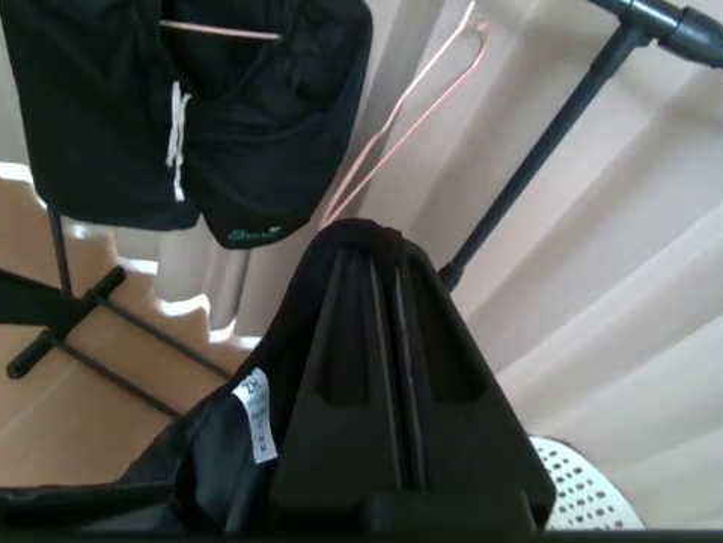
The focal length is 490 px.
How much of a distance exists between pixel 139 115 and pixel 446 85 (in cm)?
41.3

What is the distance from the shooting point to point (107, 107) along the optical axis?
1.889 feet

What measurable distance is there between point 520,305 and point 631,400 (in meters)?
0.284

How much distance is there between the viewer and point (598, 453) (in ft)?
3.665

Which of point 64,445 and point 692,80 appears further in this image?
point 64,445

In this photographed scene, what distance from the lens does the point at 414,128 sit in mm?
756

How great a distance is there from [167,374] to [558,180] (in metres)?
1.053

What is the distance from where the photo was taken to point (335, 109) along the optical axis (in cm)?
69.4

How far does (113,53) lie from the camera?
1.713 feet

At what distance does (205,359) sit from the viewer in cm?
133.2

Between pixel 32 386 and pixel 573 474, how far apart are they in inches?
52.44

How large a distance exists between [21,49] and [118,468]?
0.939m

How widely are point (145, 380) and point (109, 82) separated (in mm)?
908

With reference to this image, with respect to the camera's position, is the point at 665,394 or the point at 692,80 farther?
the point at 665,394

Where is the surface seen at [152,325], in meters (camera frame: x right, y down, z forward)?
(-0.584, 0.150, 1.348)

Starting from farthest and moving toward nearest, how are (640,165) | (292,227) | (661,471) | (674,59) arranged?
(661,471), (292,227), (640,165), (674,59)

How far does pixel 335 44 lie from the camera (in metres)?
0.625

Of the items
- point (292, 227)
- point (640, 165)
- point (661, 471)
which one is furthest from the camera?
point (661, 471)

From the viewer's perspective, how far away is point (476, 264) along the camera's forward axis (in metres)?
0.896

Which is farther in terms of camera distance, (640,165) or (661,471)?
(661,471)

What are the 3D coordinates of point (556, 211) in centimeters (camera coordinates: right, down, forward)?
(31.5, -9.6, 80.3)

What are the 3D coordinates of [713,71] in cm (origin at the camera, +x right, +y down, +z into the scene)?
(41.3, -23.5, 58.6)

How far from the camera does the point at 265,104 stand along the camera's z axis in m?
0.645
